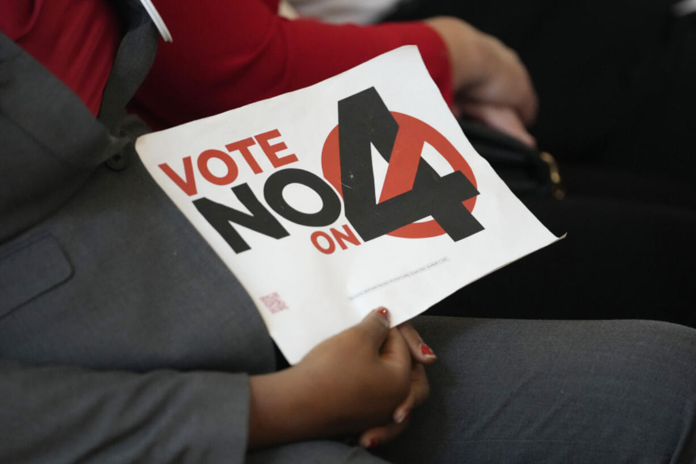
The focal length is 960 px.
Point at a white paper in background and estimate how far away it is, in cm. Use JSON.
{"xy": [362, 265], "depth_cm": 74.3}
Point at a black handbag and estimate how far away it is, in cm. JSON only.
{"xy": [515, 161], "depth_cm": 108.6}
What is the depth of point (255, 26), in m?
0.918
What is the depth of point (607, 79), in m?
1.247
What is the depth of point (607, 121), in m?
1.251
